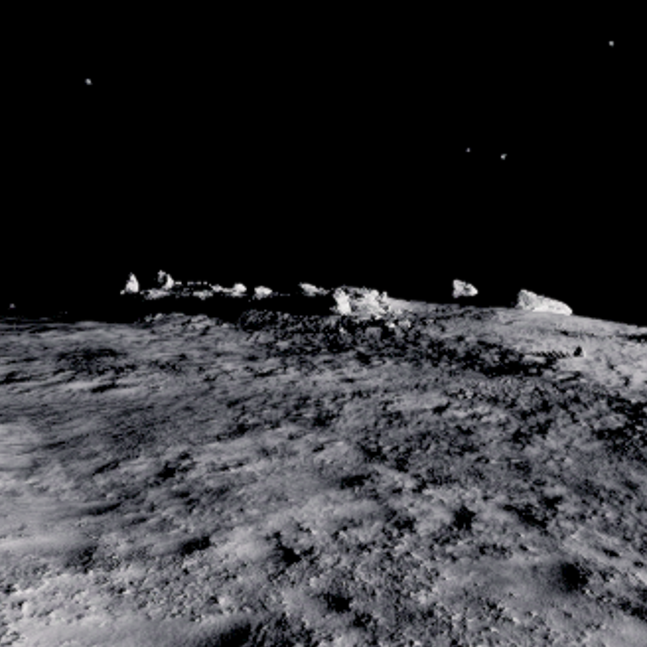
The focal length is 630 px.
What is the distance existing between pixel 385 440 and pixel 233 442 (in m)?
3.35

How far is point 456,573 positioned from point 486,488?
4271mm

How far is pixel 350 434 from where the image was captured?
1379cm

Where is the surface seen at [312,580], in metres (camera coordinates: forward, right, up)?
(6.00, -0.11, -2.60)

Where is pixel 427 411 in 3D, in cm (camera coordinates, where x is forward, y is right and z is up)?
(1679, 277, -247)

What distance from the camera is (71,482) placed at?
372 inches

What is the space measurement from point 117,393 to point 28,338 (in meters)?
17.5

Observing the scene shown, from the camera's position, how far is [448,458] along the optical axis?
12380 mm

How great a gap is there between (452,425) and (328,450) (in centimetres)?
430

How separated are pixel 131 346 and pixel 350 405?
16.5 meters

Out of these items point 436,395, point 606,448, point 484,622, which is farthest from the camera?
point 436,395

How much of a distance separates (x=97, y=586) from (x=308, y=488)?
4.54 meters

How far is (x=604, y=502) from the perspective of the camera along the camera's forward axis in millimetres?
10132

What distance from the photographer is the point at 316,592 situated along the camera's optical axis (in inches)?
224

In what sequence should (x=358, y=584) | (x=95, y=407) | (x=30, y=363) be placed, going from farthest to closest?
(x=30, y=363) > (x=95, y=407) > (x=358, y=584)

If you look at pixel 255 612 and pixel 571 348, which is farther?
pixel 571 348

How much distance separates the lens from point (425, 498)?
9.56m

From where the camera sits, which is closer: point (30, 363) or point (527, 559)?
point (527, 559)

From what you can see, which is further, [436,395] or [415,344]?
[415,344]

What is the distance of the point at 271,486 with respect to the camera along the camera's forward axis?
9635 millimetres

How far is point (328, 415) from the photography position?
15.6 m

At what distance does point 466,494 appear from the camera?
1004 centimetres

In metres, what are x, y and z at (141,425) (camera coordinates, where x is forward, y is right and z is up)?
(13.51, -3.98, -2.30)
